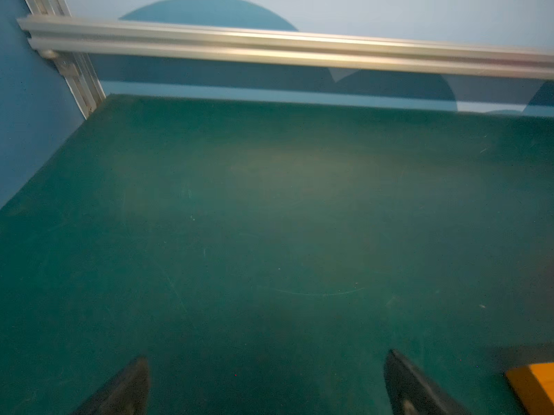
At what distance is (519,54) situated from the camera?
375mm

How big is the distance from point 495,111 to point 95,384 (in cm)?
63.7

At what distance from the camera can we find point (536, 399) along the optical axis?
0.447ft

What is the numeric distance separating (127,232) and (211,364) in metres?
0.14

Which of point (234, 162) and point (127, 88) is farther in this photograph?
point (127, 88)

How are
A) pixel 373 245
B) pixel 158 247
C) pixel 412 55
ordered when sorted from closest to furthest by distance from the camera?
pixel 158 247 → pixel 373 245 → pixel 412 55

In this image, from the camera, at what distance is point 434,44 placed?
363mm

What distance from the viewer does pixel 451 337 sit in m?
0.17

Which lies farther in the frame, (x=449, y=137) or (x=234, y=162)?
(x=449, y=137)

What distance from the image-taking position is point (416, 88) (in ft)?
1.38

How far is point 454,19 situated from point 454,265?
35.5 centimetres

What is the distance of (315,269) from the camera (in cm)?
19.6

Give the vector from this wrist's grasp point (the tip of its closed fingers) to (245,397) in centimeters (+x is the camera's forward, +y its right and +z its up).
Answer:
(4.1, -1.3, -4.7)

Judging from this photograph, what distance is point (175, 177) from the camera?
0.26m

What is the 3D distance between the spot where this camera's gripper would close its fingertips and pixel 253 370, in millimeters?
64

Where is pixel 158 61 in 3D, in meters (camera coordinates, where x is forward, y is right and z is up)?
(0.371, -0.184, 0.207)

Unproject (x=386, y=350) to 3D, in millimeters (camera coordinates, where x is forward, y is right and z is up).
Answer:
(157, 76, -93)

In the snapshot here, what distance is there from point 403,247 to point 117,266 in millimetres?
252

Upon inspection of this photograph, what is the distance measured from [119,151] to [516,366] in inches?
16.34

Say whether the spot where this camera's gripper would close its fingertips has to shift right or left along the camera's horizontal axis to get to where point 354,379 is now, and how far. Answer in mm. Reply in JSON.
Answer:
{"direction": "right", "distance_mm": 55}

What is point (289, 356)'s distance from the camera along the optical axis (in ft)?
0.48

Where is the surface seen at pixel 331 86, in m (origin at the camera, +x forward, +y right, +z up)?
(0.410, 0.087, 0.182)

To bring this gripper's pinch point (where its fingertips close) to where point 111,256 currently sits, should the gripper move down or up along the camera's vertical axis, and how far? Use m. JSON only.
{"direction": "up", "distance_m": 0.021}

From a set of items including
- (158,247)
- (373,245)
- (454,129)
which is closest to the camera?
(158,247)

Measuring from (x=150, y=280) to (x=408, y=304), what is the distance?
20.4 centimetres

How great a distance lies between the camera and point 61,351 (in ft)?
0.45

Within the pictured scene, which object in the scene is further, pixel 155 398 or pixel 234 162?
pixel 234 162
